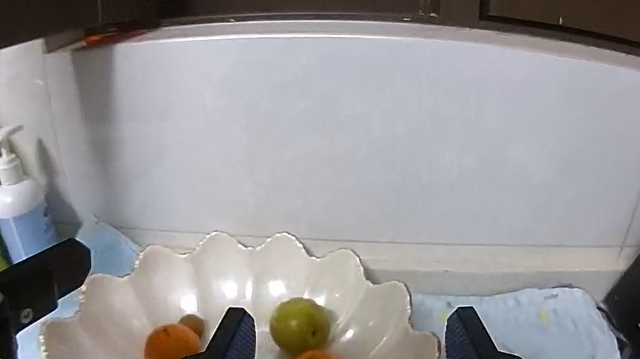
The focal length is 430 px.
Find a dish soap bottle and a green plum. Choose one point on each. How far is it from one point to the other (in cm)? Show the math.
Dish soap bottle: at (19, 205), depth ≈ 32.7 cm
Green plum: at (299, 322), depth ≈ 32.1 cm
Gap across the image ≈ 29.4 cm
Depth gap = 32.7 − 32.1 = 0.6 cm
Straight-line distance = √(gap across the image² + depth gap²) = √(29.4² + 0.6²) = 29.4 cm
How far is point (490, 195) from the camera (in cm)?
37.9
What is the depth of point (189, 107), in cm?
35.0
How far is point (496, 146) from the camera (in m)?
0.36
